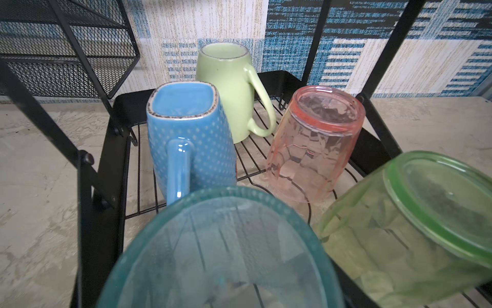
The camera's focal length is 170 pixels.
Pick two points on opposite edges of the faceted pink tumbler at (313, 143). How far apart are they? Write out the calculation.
Real size ~ 6.8 cm
Edges: (278, 129), (348, 158)
Size in the image = sqrt((348 - 278)**2 + (158 - 129)**2) = 76 px
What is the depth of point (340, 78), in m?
0.396
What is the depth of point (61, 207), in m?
0.203
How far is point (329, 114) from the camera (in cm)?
14.7
